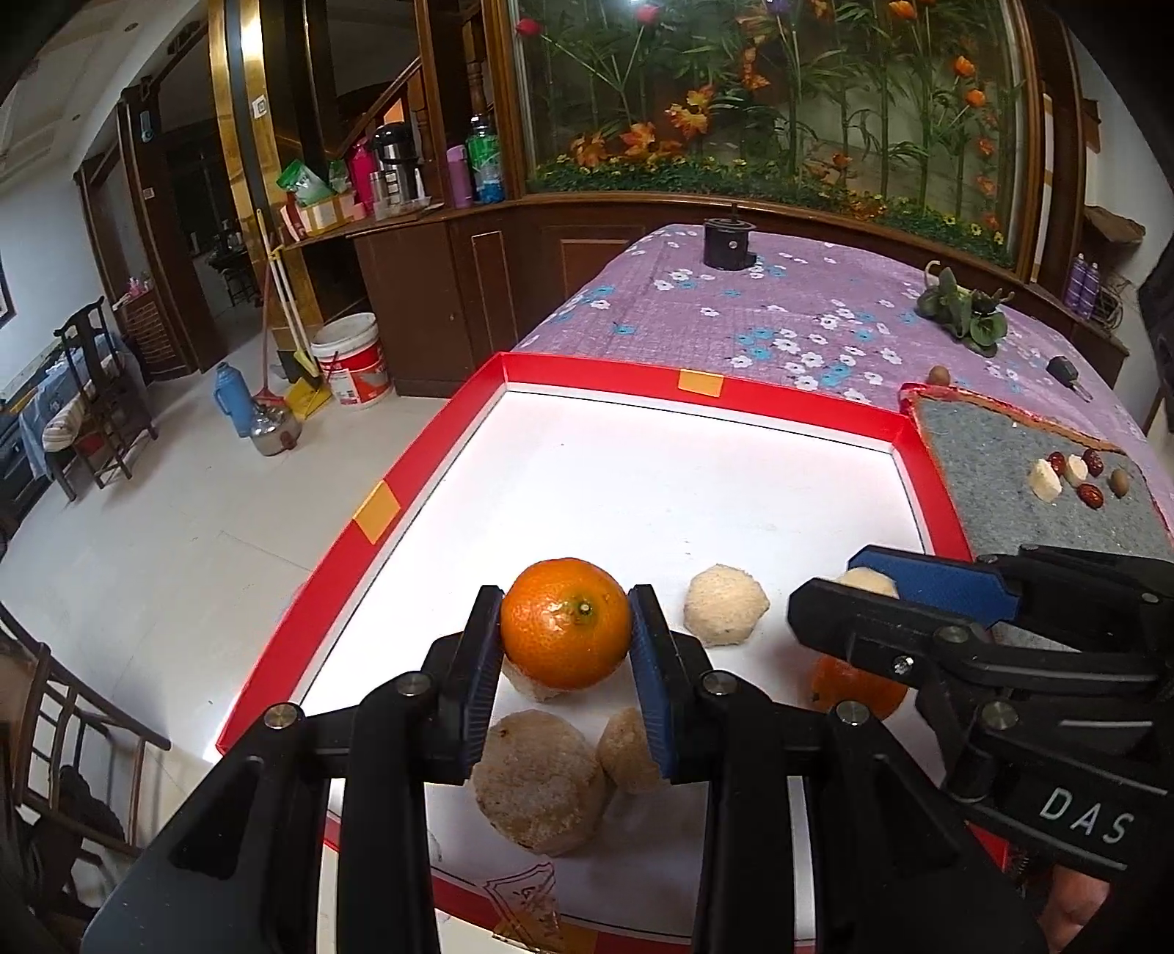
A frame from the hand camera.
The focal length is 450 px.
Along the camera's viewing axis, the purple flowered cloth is 41 cm out.
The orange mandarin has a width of 3 cm.
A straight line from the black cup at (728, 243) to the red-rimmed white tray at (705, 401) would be 37 cm long.
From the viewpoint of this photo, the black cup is 49 cm away.
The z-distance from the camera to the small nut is 28 cm.
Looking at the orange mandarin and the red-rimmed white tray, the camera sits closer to the orange mandarin.
